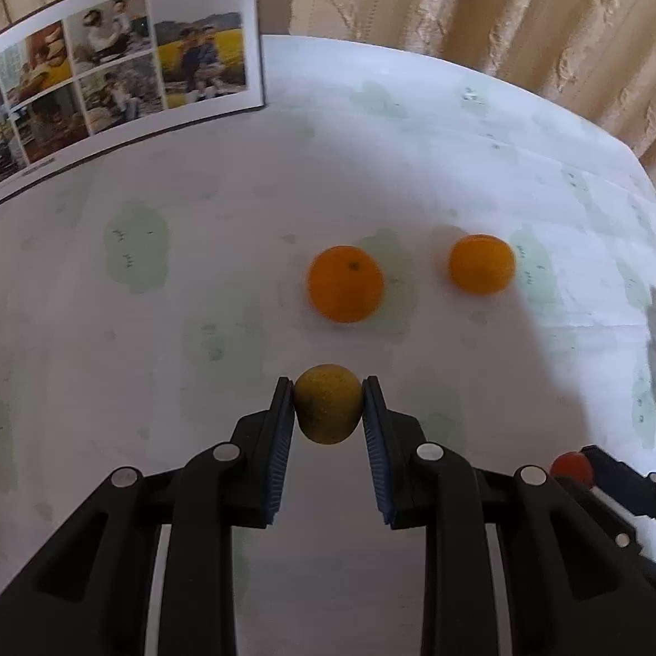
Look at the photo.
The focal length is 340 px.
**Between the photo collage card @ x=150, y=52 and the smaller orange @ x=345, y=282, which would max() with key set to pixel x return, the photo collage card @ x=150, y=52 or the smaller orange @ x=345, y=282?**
the smaller orange

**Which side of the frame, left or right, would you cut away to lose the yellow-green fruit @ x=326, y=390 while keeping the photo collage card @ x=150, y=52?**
right

